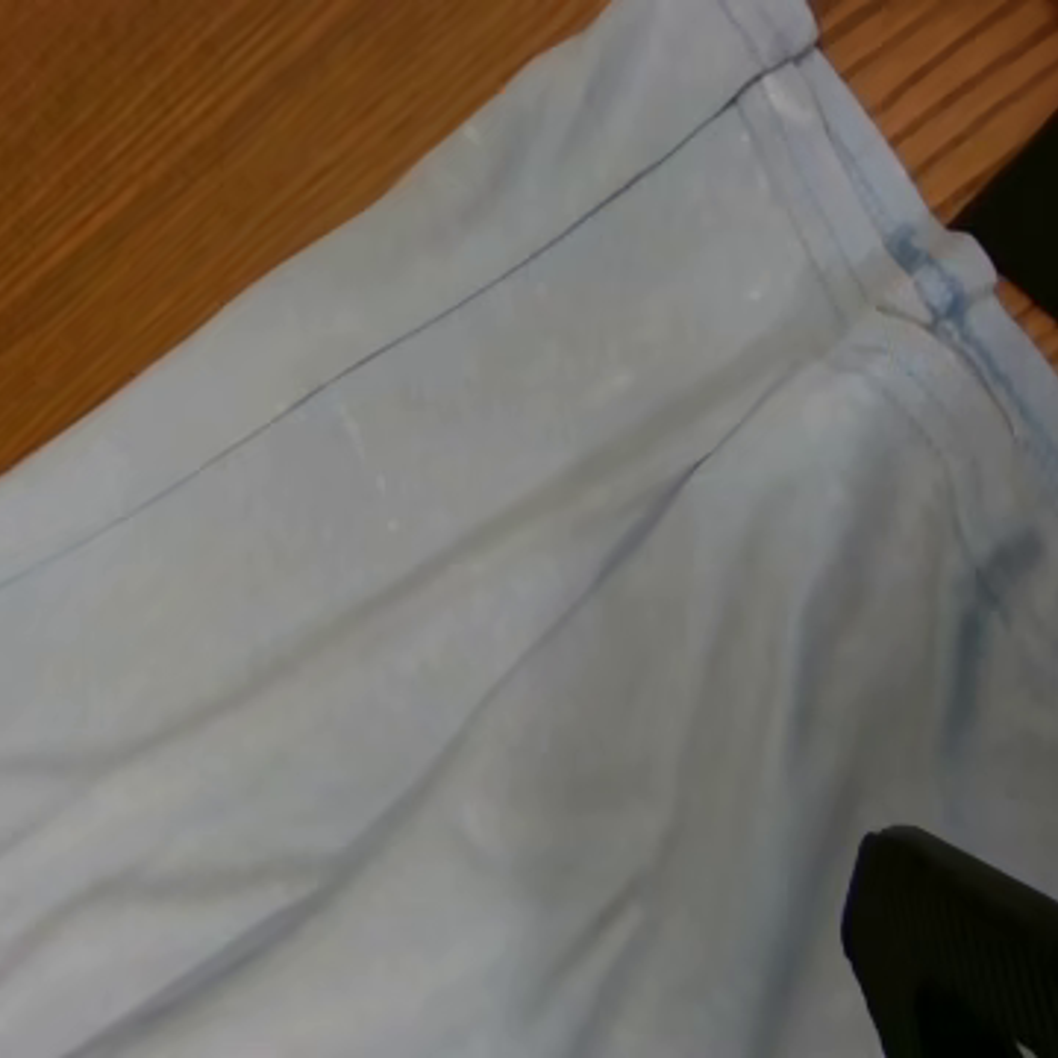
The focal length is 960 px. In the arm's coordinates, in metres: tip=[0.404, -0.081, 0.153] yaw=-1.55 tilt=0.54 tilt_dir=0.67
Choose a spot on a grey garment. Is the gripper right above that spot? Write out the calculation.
Grey garment: at (603, 562)
Going straight down, the gripper lands at: (618, 660)
Gap right in the image ≈ -0.004 m
Gap up in the image ≈ 0.025 m
Image right, in the arm's axes = (cos(yaw), sin(yaw)) = (cos(-1.55), sin(-1.55)) = (0.021, -1.000)
Image up, in the arm's axes = (-sin(yaw), cos(yaw)) = (1.000, 0.021)
Move = gap right × image right + gap up × image up = -0.004 × (0.021, -1.000) + 0.025 × (1.000, 0.021) = (0.025, 0.005) m
New position = tip + move = (0.404, -0.081) + (0.025, 0.005) = (0.429, -0.076) m
Distance to move = √(0.025² + 0.005²) = 0.025 m
Lined up (within 0.02 m)? 0.025 ≥ 0.02, so no
